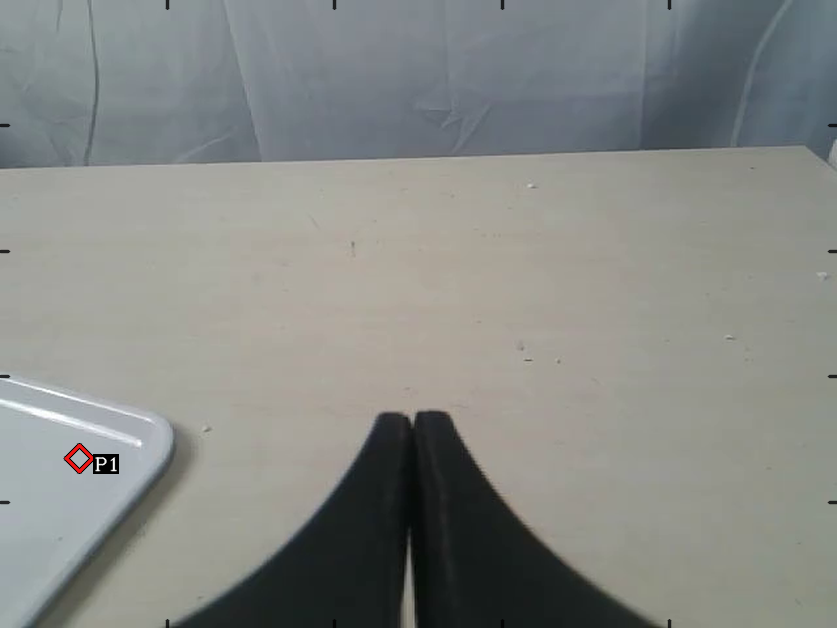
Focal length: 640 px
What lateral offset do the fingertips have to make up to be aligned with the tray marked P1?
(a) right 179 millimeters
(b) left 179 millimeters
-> b
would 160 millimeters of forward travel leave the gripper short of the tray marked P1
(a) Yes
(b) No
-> a
